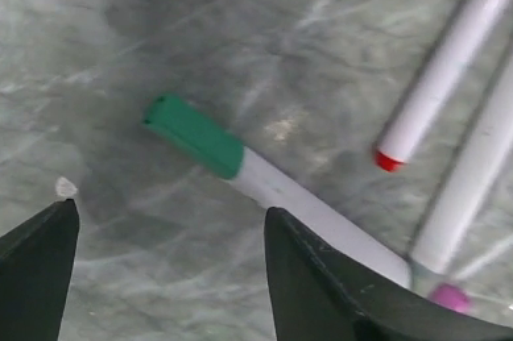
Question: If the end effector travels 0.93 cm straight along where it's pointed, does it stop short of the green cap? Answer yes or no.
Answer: Yes.

